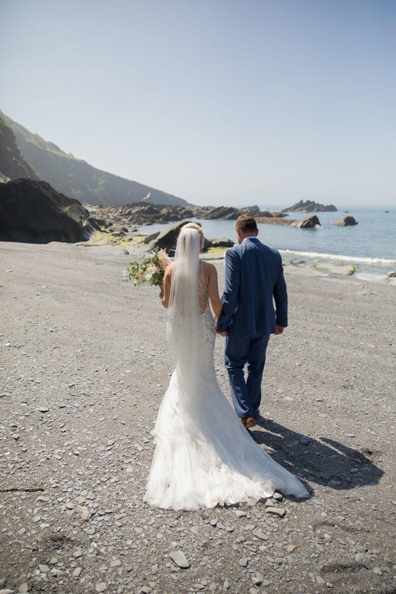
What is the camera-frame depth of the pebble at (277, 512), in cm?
321.1
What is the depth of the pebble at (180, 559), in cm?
272.3
